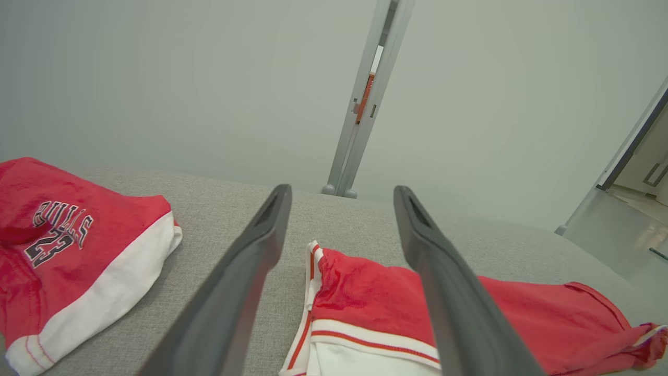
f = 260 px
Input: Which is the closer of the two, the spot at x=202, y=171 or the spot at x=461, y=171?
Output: the spot at x=202, y=171
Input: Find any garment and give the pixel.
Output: x=360, y=292
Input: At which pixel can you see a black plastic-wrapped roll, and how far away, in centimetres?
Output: no black plastic-wrapped roll visible
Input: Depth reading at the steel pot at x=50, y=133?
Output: not in view
